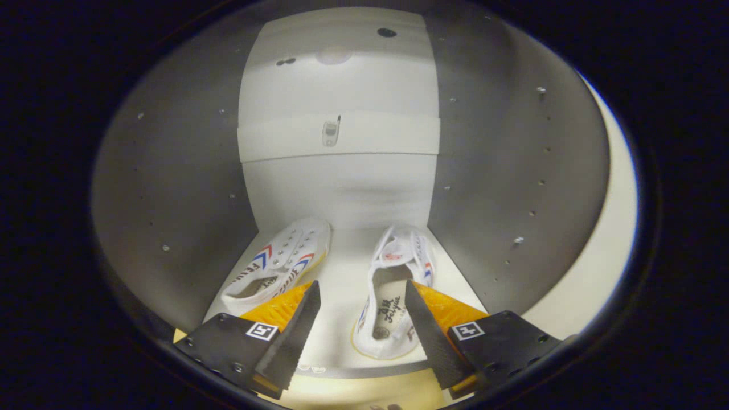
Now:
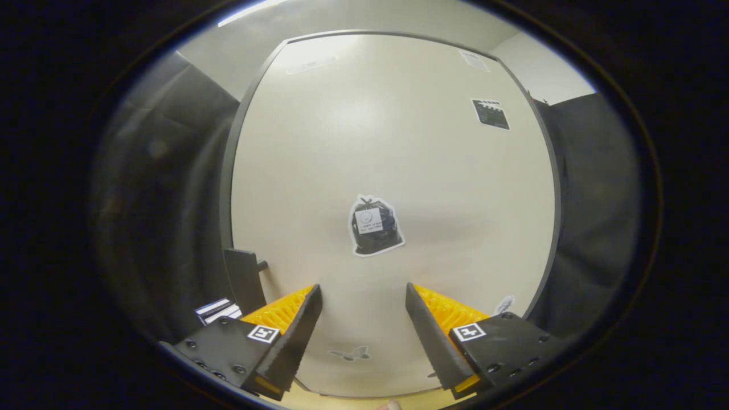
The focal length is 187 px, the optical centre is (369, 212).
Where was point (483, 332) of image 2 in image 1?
on the gripper
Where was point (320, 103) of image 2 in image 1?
out of view
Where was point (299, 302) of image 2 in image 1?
moved
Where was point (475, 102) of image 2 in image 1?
out of view
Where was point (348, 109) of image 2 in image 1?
out of view
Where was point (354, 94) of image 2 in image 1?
out of view
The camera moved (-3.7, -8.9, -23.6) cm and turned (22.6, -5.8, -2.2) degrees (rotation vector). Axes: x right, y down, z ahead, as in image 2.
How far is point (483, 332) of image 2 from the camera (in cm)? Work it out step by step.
Same point in image 1: it moves with the camera, so can't triangulate
Depth by eye ≈ 6.0 cm
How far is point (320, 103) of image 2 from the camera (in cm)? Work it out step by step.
Same point in image 1: out of view, so can't triangulate
Depth by eye ≈ 16.5 cm
